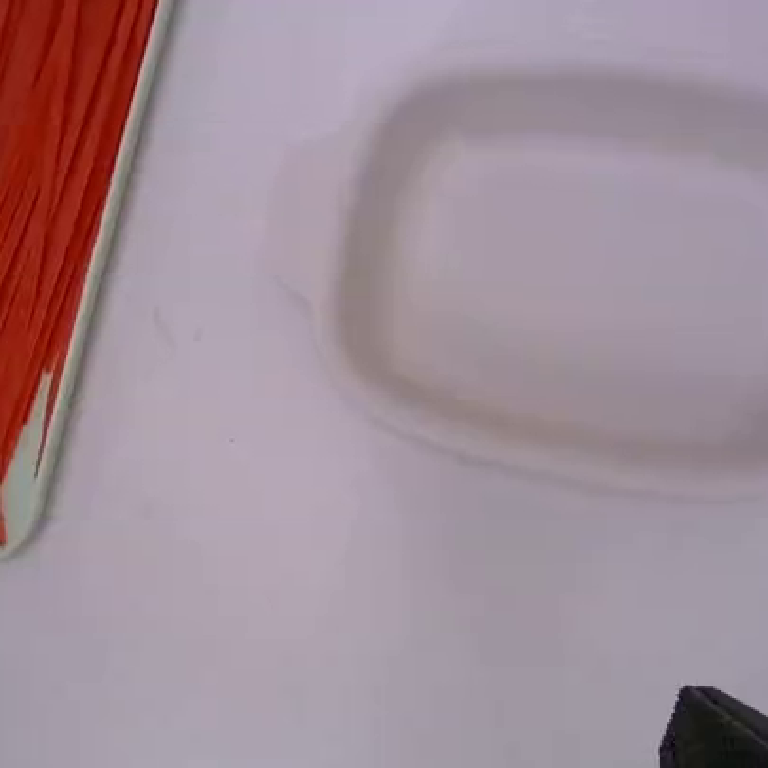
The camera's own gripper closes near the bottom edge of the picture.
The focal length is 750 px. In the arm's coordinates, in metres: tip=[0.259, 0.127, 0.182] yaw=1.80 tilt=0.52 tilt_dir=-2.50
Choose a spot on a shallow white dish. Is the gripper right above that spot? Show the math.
Shallow white dish: pixel (611, 279)
Going straight down, the gripper lands at: (436, 558)
Error right in the picture ≈ 0.070 m
Error up in the picture ≈ 0.110 m
Picture right, in the arm's axes = (cos(yaw), sin(yaw)) = (cos(1.80), sin(1.80)) = (-0.227, 0.974)
Picture up, in the arm's axes = (-sin(yaw), cos(yaw)) = (-0.974, -0.227)
Move = error right × picture right + error up × picture up = 0.070 × (-0.227, 0.974) + 0.110 × (-0.974, -0.227) = (-0.123, 0.043) m
New position = tip + move = (0.259, 0.127) + (-0.123, 0.043) = (0.136, 0.170) m
Distance to move = √((-0.123)² + 0.043²) = 0.130 m
Lined up (within 0.02 m)? 0.130 ≥ 0.02, so no
